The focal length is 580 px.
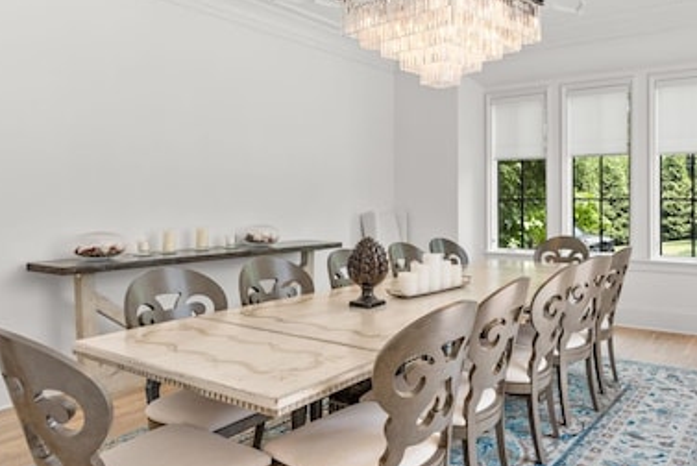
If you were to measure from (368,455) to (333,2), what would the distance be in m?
3.87

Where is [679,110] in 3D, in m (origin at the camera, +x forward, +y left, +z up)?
(4.83, -3.04, 1.13)

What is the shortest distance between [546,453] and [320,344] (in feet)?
4.45

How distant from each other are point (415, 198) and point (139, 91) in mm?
3044

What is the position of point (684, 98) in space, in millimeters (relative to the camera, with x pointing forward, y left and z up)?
(4799, -3079, 1229)

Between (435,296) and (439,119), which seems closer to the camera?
(435,296)

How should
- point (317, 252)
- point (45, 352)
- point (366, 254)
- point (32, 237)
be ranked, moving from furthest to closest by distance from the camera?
point (317, 252) → point (32, 237) → point (366, 254) → point (45, 352)

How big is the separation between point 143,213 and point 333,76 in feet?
7.61

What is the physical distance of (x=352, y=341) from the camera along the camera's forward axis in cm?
209

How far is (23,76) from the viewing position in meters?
3.77

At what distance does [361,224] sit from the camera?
606 centimetres

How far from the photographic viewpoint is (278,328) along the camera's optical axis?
2.35 meters

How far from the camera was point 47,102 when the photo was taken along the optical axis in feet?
12.7

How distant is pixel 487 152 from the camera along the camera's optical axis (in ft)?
20.3

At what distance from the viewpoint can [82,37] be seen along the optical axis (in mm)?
3989

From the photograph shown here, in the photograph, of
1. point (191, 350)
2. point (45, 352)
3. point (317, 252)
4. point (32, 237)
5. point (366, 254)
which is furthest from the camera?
point (317, 252)

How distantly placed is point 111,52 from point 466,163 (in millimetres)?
3440

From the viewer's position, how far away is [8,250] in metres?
3.76

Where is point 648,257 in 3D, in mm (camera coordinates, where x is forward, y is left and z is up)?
(5055, -2824, -240)

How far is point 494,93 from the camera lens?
19.9ft

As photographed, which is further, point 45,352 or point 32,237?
point 32,237

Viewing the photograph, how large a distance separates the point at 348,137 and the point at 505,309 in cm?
412
